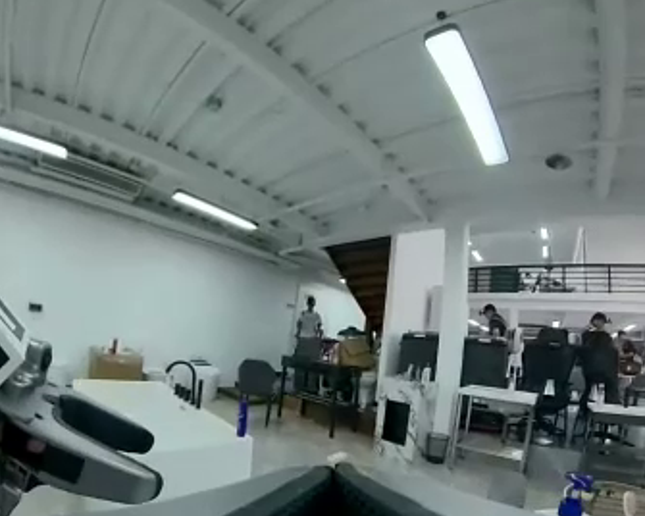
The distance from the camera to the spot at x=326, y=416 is 3.85 m.
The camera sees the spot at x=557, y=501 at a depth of 1.46 m.
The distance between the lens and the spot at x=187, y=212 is 4.87 m.
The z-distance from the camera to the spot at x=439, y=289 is 4.81 m.
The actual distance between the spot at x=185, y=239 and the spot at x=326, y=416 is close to 3.79 m.
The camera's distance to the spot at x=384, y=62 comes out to 1.95 m.
